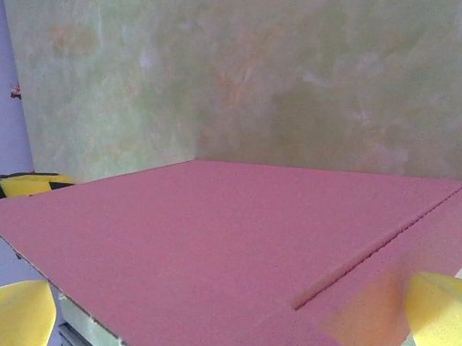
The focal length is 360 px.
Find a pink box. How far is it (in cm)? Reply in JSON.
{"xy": [214, 263], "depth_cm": 9.9}
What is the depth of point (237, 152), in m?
0.26
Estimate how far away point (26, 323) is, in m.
0.08
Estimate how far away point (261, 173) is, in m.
0.22
